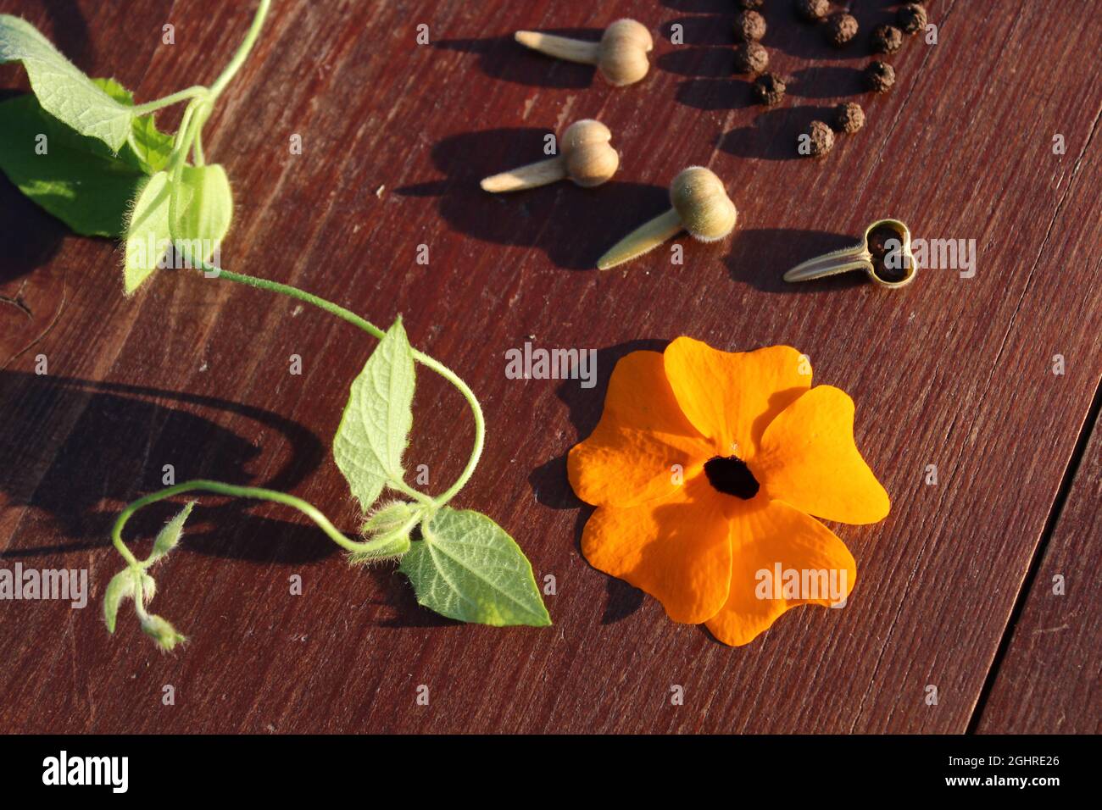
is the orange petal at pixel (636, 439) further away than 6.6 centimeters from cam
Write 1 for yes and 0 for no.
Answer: 1
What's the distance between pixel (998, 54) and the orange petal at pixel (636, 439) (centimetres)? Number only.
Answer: 7.0
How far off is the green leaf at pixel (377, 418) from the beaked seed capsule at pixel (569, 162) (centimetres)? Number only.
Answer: 4.2
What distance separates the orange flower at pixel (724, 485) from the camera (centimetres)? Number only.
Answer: 15.0
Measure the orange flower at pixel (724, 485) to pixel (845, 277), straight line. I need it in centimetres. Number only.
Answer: 3.1
